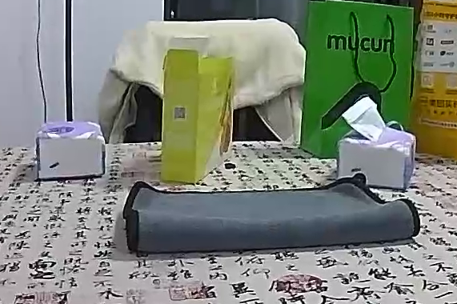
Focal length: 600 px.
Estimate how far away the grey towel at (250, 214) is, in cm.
60.6
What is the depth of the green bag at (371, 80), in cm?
105.0
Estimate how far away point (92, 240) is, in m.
0.583
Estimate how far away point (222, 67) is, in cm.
85.1
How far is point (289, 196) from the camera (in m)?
0.711
